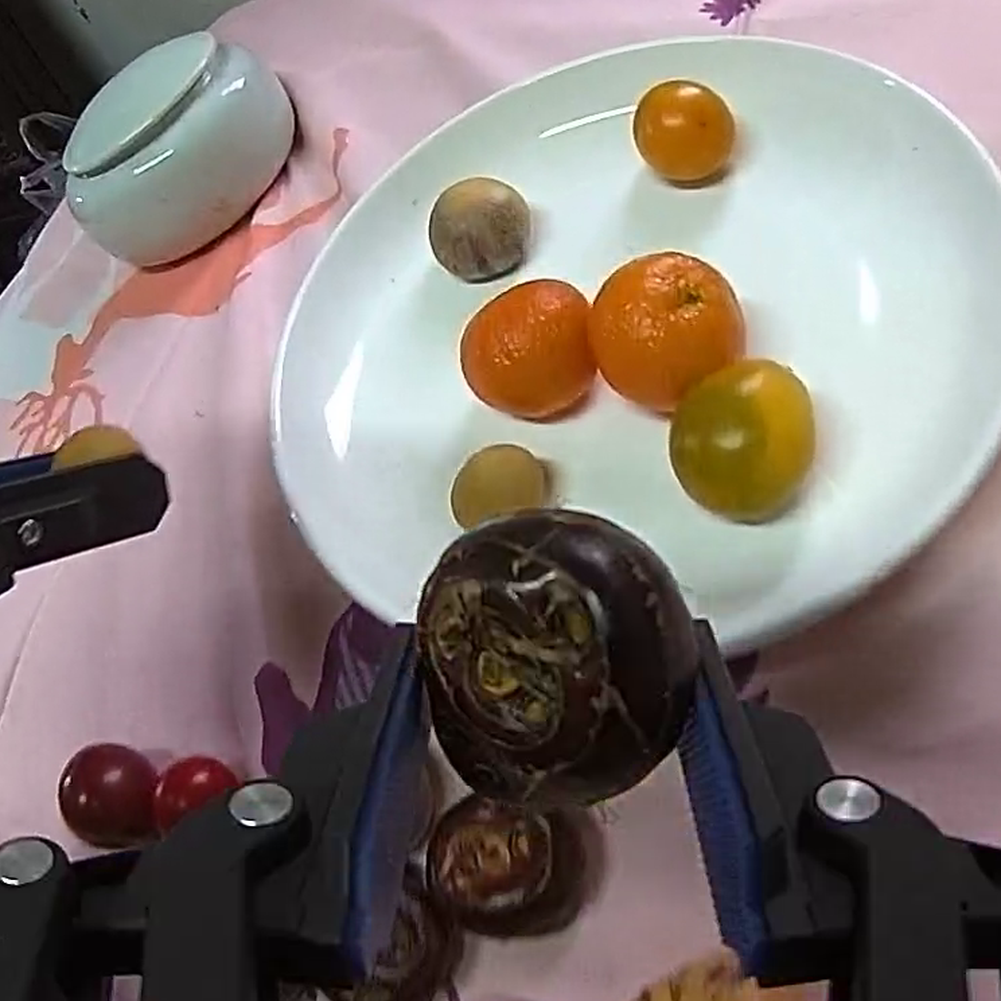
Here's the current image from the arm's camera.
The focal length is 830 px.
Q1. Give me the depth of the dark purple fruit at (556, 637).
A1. It's about 10.1 cm away.

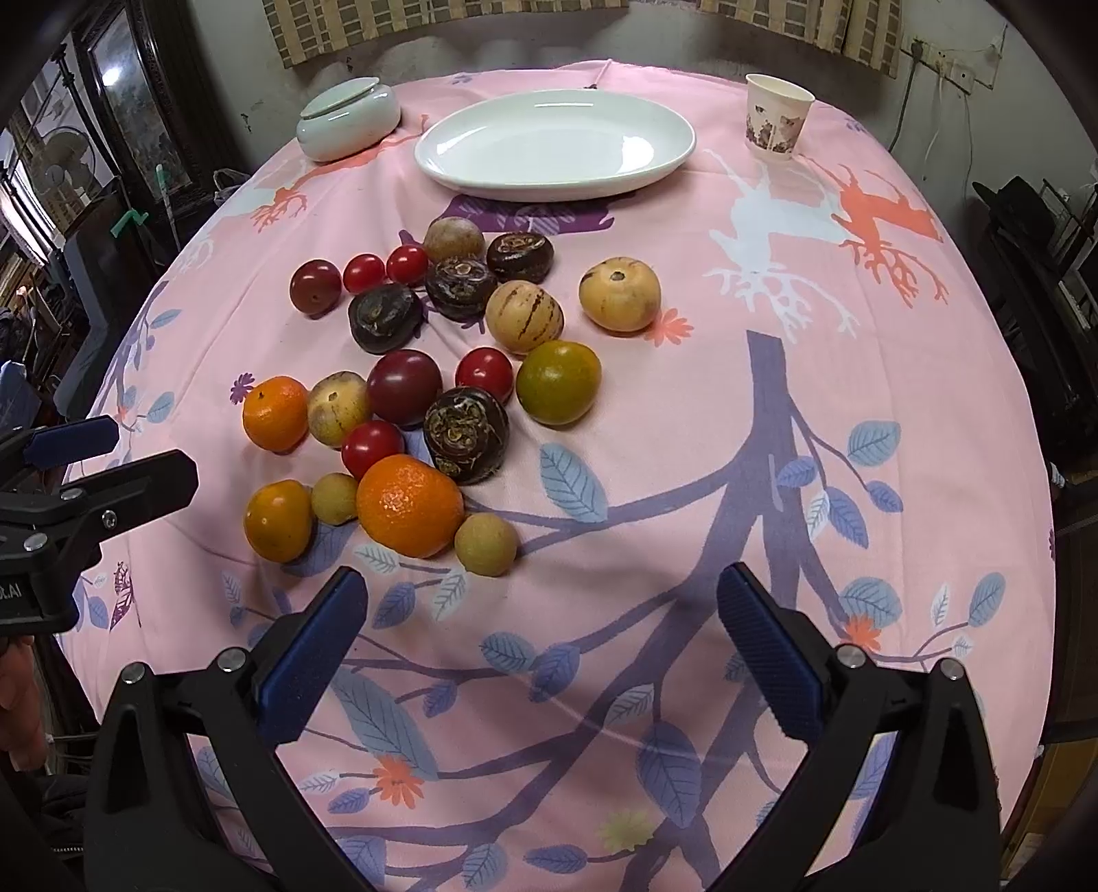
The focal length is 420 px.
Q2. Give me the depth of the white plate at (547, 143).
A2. It's about 33.4 cm away.

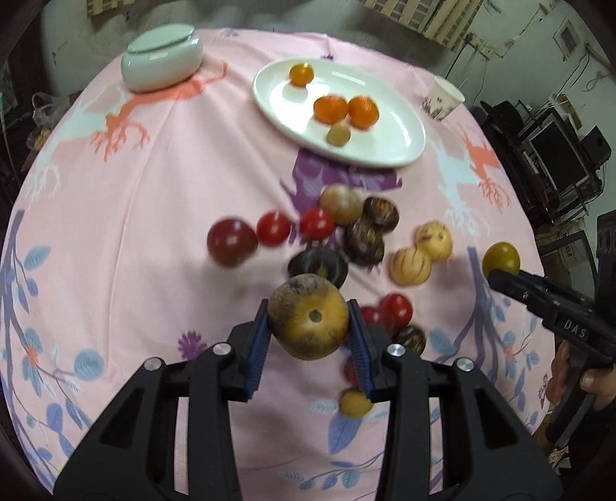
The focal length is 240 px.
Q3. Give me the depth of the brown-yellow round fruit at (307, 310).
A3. It's about 10.0 cm away.

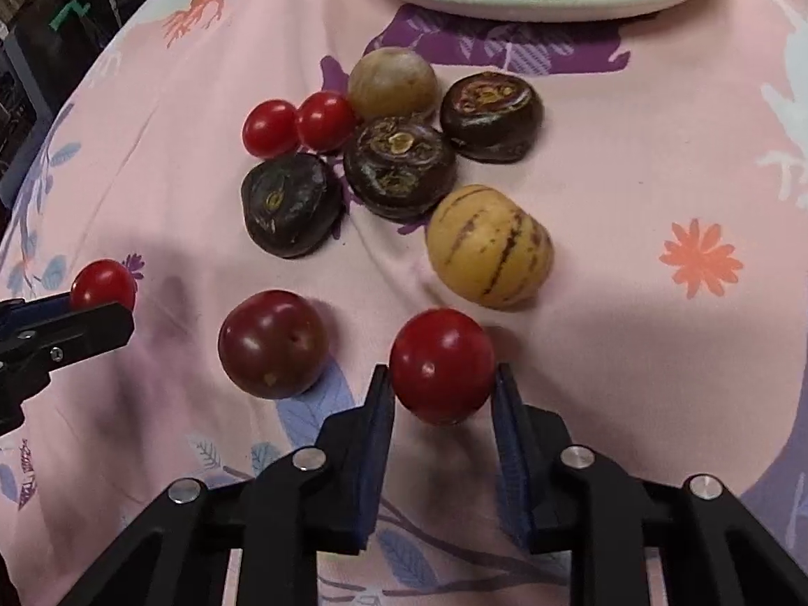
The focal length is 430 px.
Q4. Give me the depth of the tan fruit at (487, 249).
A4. It's about 12.3 cm away.

